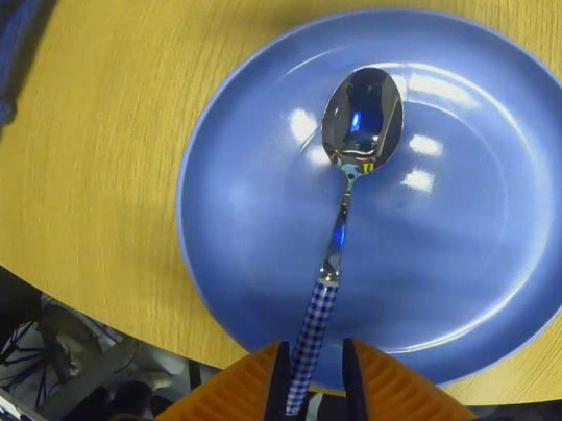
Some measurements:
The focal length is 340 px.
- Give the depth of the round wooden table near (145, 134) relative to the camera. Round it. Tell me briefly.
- I'd estimate 0.19m.
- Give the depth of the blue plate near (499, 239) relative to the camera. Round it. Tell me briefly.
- I'd estimate 0.15m.
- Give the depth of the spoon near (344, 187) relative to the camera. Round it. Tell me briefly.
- I'd estimate 0.16m.
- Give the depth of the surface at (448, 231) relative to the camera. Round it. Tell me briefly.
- I'd estimate 0.16m.
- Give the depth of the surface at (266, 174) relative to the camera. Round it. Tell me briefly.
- I'd estimate 0.16m.
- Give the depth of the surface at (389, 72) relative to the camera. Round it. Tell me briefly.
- I'd estimate 0.14m.
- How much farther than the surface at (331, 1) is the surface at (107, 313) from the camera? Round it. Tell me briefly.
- That's about 0.07m.
